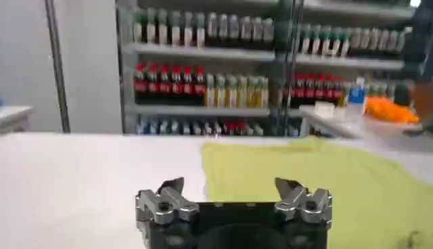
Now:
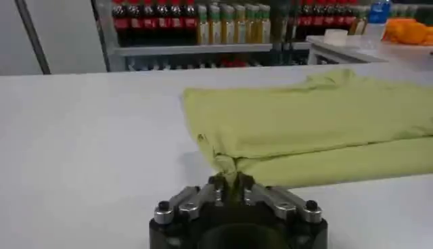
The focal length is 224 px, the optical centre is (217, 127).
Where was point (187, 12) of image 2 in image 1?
[197, 80]
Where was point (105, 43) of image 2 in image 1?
[124, 103]
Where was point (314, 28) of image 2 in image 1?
[306, 99]
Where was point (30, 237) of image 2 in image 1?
out of view
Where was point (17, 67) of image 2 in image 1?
[41, 114]
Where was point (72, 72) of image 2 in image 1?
[88, 121]
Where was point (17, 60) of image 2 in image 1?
[42, 108]
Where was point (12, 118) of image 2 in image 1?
[62, 175]
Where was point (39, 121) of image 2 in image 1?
[82, 178]
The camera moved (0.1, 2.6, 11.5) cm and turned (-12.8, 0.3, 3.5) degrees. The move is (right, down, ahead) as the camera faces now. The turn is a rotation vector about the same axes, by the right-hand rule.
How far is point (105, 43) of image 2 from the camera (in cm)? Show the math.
Match in image 1: (124, 103)
Lens distortion: small
With the camera's turn undone = (124, 103) rotated by (12.8, -0.3, -3.5) degrees = (115, 56)
Shift in y = 56 - 43 = 13 px
Pixels from centre = 56 - 127 = -71 px
Depth = (focal length * move down - pixels from centre * move ahead) / shift = (224 * 2.6 - (-71) * 11.5) / 13 = (582.4 - (-816.5)) / 13 = 1398.9 / 13 = 107.6 cm
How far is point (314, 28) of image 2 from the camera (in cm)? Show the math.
Match in image 1: (306, 99)
Lens distortion: small
With the camera's turn undone = (306, 99) rotated by (12.8, -0.3, -3.5) degrees = (306, 40)
Shift in y = 40 - 28 = 12 px
Pixels from centre = 40 - 127 = -87 px
Depth = (focal length * move down - pixels from centre * move ahead) / shift = (224 * 2.6 - (-87) * 11.5) / 12 = (582.4 - (-1000.5)) / 12 = 1582.9 / 12 = 131.9 cm
